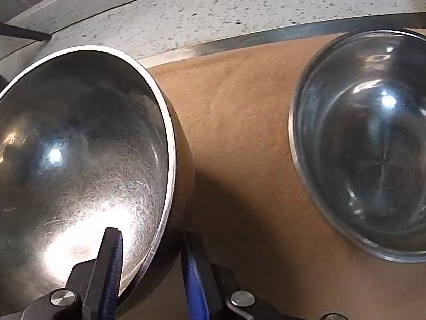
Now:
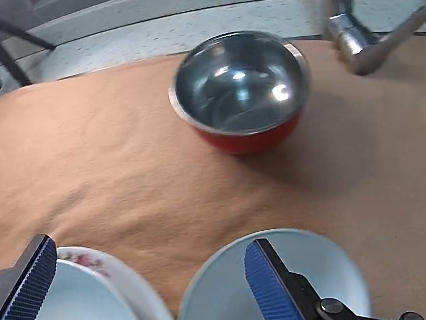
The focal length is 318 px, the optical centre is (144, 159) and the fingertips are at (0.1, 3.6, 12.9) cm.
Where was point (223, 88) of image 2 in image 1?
[354, 116]
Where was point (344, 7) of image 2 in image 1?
out of view
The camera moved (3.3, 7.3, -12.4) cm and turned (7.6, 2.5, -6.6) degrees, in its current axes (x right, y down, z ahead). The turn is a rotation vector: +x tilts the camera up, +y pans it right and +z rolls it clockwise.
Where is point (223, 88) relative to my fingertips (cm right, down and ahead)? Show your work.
Match in image 1: (354, 116)
Lens distortion: too large to triangulate
Estimated depth ≈ 25.3 cm
Right of the camera ≈ 6.6 cm
Down from the camera ≈ -5.8 cm
From the fingertips = (right, down, depth) - fingertips = (6.6, -5.8, 25.3) - (0.1, 3.6, 12.9) = (6.5, -9.4, 12.4) cm
Between the fingers? no
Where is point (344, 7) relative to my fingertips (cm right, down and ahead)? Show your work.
Match in image 1: out of view, so can't triangulate
Estimated depth ≈ 22.1 cm
Right of the camera ≈ 18.2 cm
Down from the camera ≈ -13.8 cm
From the fingertips = (right, down, depth) - fingertips = (18.2, -13.8, 22.1) - (0.1, 3.6, 12.9) = (18.1, -17.4, 9.2) cm
Between the fingers? no
